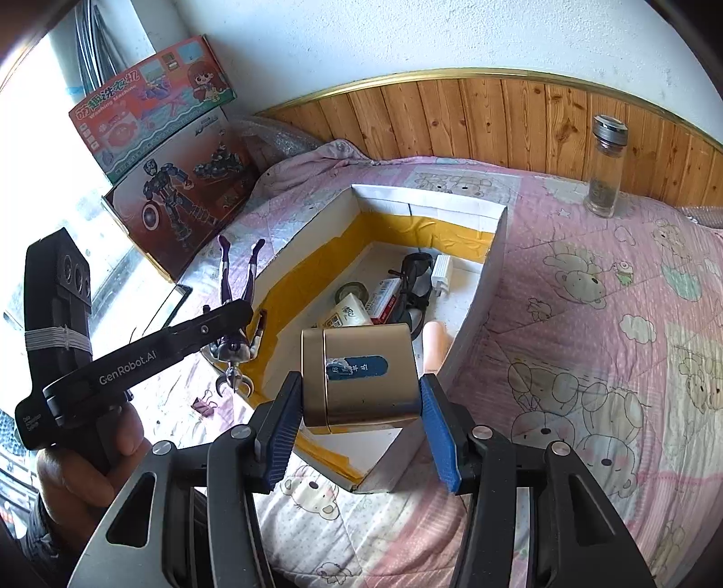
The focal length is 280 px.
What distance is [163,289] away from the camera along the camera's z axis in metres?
0.647

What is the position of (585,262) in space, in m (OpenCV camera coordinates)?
(0.337, -0.067, 0.314)

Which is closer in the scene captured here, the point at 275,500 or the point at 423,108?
the point at 275,500

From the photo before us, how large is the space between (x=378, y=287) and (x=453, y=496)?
277 mm

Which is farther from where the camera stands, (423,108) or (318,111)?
(318,111)

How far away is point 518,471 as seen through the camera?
2.45 inches

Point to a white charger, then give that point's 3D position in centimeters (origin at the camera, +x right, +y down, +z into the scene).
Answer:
(441, 274), at (10.2, -4.1, 34.6)

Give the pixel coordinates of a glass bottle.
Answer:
(606,168)

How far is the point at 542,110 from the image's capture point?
0.361 meters

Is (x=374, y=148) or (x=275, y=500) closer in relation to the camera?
(x=275, y=500)

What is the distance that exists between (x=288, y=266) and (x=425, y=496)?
303 mm

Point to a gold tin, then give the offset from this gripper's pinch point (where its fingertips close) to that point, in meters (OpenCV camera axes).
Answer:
(362, 376), offset (-0.001, -0.006, -0.009)

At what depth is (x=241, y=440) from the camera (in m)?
0.073

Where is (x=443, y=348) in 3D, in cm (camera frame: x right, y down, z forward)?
(8.6, 4.5, 28.2)

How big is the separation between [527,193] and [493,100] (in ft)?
0.694

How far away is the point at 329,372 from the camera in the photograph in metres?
0.120

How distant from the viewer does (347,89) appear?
1.720 feet

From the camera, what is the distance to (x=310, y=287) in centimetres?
37.7

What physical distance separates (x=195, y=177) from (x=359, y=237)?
56.2 cm

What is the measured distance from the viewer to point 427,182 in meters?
0.545
